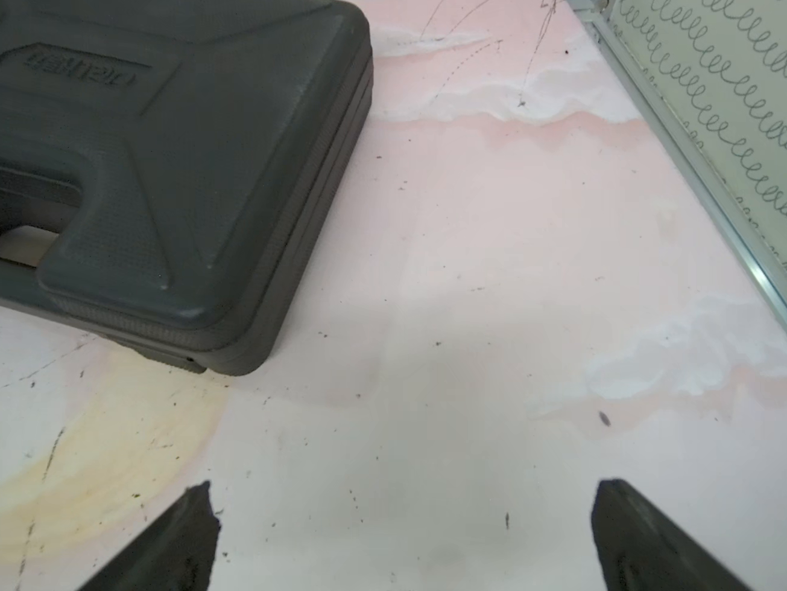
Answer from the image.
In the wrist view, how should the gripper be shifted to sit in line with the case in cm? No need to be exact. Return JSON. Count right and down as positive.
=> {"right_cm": -12, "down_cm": -6}
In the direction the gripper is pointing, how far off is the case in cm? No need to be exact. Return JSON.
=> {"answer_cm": 11}
